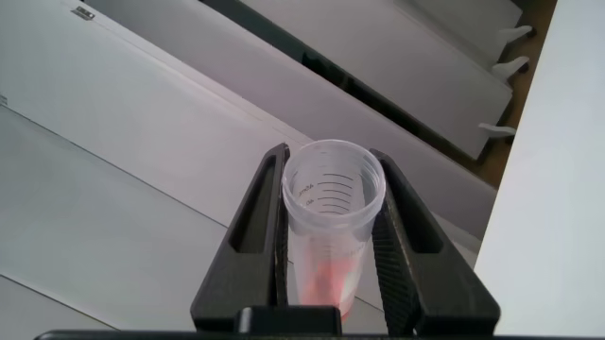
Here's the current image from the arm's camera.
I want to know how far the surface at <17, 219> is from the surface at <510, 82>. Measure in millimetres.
2285mm

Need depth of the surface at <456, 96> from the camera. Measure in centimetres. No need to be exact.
152cm

